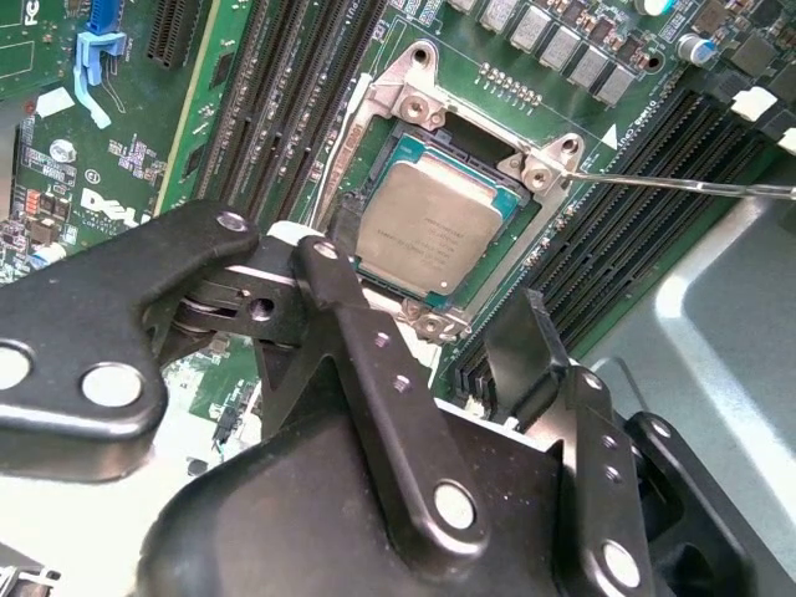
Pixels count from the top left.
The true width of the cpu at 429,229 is 4.4 centimetres.
